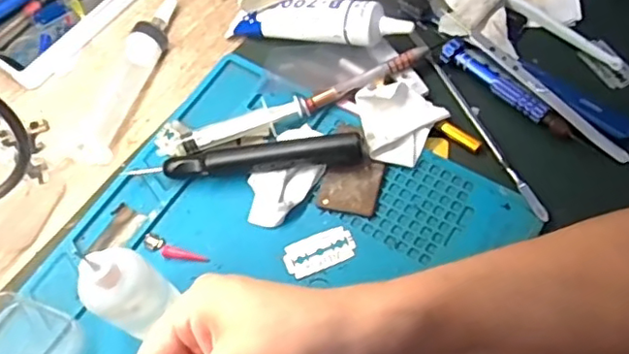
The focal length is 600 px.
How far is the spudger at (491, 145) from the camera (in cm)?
39.0
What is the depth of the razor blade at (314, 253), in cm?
36.1
